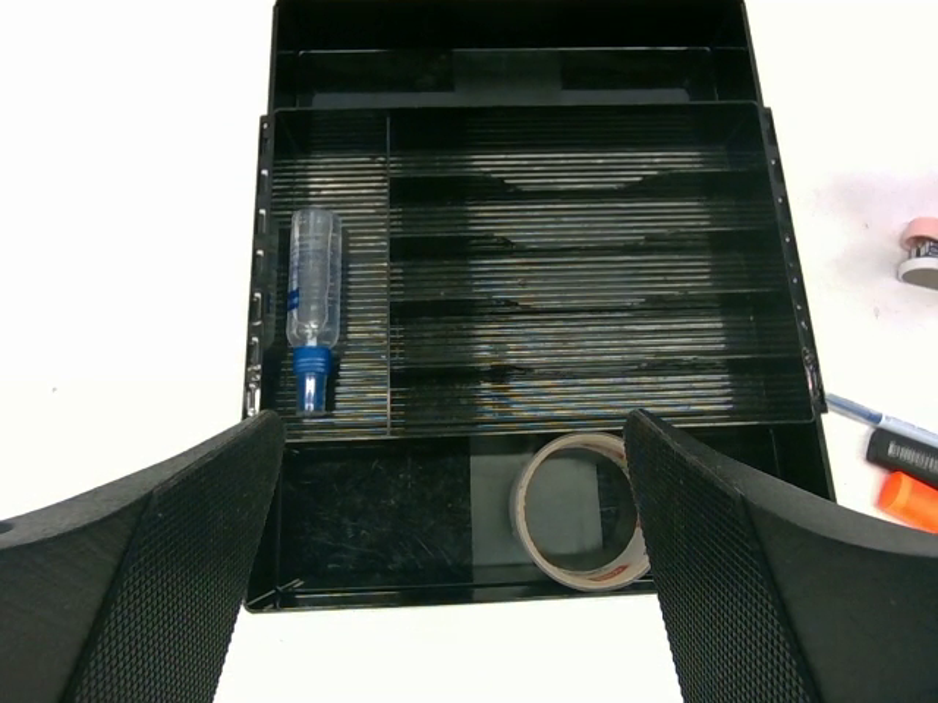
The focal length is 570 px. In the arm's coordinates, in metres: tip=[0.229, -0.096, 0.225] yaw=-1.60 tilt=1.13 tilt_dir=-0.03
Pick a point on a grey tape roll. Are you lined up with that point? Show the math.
Grey tape roll: at (582, 510)
Where the gripper would land if it went straight down: (457, 493)
Offset right in the image ≈ 0.077 m
Offset up in the image ≈ -0.010 m
Image right, in the arm's axes = (cos(yaw), sin(yaw)) = (cos(-1.60), sin(-1.60)) = (-0.029, -1.000)
Image up, in the arm's axes = (-sin(yaw), cos(yaw)) = (1.000, -0.029)
Move = offset right × image right + offset up × image up = 0.077 × (-0.029, -1.000) + (-0.010) × (1.000, -0.029) = (-0.012, -0.077) m
Target = tip + move = (0.229, -0.096) + (-0.012, -0.077) = (0.217, -0.173) m
Distance to move = √((-0.012)² + (-0.077)²) = 0.078 m
Lined up (within 0.02 m)? 0.078 ≥ 0.02, so no
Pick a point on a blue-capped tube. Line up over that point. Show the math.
Blue-capped tube: at (314, 305)
Where the gripper would land if it went straight down: (457, 493)
Offset right in the image ≈ -0.087 m
Offset up in the image ≈ 0.110 m
Image right, in the arm's axes = (cos(yaw), sin(yaw)) = (cos(-1.60), sin(-1.60)) = (-0.029, -1.000)
Image up, in the arm's axes = (-sin(yaw), cos(yaw)) = (1.000, -0.029)
Move = offset right × image right + offset up × image up = -0.087 × (-0.029, -1.000) + 0.110 × (1.000, -0.029) = (0.113, 0.084) m
Target = tip + move = (0.229, -0.096) + (0.113, 0.084) = (0.342, -0.012) m
Distance to move = √(0.113² + 0.084²) = 0.141 m
Lined up to begin with (within 0.02 m)? 0.141 ≥ 0.02, so no
